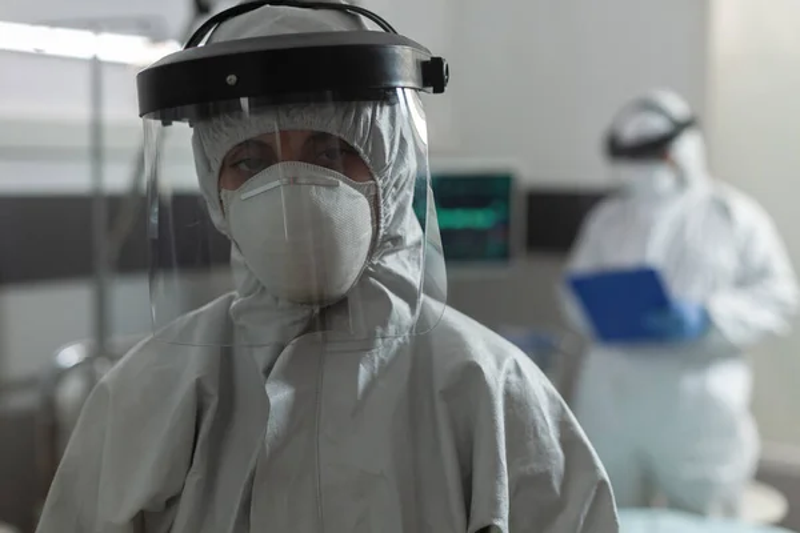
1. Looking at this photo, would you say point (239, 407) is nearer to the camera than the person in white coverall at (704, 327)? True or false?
True
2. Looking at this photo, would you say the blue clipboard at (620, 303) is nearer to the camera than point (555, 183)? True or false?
True
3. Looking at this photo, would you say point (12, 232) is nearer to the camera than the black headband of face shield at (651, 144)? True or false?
True
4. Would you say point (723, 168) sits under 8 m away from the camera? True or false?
True
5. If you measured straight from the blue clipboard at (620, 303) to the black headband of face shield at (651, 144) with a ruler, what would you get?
approx 49.9 cm
